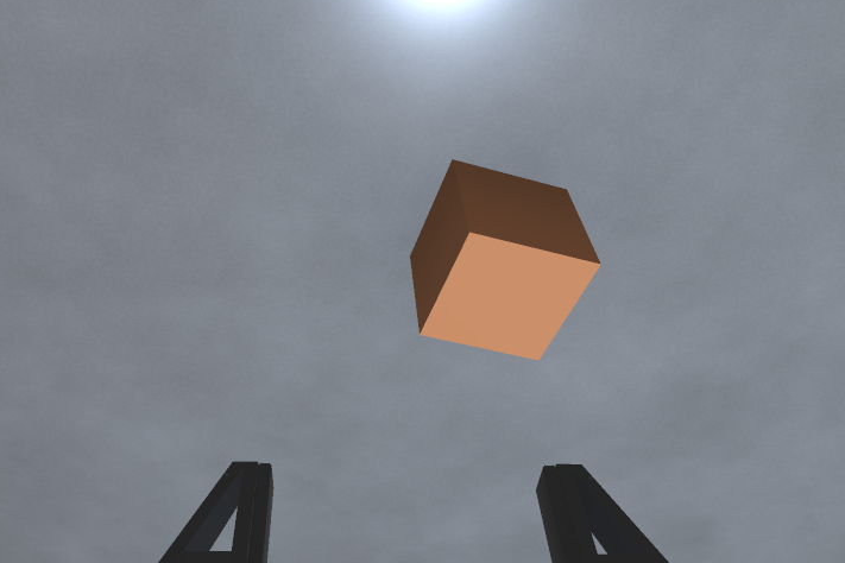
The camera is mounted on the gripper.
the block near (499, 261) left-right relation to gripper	Right
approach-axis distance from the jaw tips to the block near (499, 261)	6.9 cm
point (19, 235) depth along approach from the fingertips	10.1 cm
